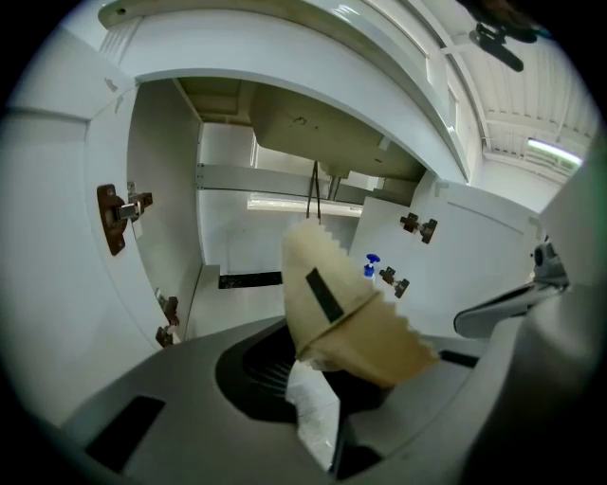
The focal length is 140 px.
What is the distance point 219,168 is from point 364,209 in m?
0.54

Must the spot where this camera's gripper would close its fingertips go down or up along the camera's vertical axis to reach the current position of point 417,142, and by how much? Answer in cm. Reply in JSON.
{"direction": "up", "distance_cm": 22.7}

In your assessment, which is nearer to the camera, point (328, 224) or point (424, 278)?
point (424, 278)

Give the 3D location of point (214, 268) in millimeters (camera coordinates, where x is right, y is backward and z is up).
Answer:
(-332, -489, -95)

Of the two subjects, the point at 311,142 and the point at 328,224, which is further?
the point at 328,224

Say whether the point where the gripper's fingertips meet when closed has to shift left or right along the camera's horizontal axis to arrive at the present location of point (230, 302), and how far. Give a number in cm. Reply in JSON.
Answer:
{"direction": "left", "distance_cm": 21.3}

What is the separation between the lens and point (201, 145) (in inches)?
14.57

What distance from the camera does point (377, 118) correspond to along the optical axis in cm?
13.5

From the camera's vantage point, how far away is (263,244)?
65.0 cm

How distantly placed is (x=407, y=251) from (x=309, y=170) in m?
0.58

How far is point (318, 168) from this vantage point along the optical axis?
56.9 cm

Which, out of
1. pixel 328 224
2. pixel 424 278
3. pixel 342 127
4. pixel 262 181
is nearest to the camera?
pixel 342 127

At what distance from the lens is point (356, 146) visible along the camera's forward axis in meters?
0.24

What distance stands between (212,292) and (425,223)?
62.5cm

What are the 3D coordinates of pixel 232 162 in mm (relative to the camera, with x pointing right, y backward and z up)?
(-251, -446, 292)

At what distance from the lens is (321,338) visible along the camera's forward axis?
0.06 metres

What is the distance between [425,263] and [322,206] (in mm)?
553

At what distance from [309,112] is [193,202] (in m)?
0.42

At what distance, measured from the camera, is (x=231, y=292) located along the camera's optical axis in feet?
1.33

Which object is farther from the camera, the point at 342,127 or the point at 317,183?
the point at 317,183

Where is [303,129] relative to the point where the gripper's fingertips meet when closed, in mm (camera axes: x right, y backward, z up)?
(-6, -100, 252)

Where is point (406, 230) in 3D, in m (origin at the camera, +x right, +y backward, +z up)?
(0.292, -0.352, 0.036)

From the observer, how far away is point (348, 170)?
0.42 metres

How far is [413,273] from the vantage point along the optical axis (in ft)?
1.08

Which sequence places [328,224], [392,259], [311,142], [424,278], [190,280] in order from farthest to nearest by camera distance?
[328,224]
[392,259]
[190,280]
[424,278]
[311,142]

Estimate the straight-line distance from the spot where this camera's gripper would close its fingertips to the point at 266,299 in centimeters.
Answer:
34.3

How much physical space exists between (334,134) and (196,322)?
1.652 ft
